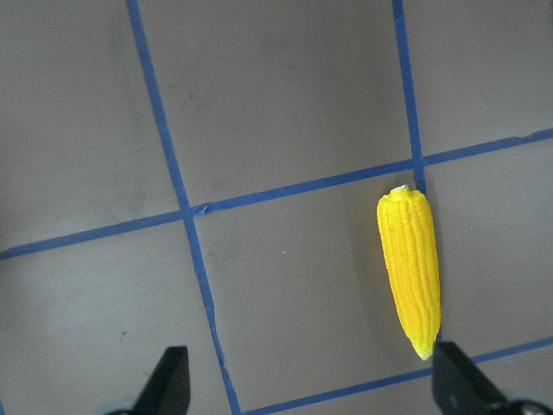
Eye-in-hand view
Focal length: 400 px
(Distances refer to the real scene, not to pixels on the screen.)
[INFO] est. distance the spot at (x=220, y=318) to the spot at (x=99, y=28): 11.9 inches
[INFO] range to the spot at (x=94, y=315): 16.3 inches
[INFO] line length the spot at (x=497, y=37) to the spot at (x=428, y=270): 9.2 inches
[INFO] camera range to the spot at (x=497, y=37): 15.2 inches
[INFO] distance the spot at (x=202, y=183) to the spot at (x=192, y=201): 0.8 inches
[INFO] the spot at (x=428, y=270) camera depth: 15.3 inches
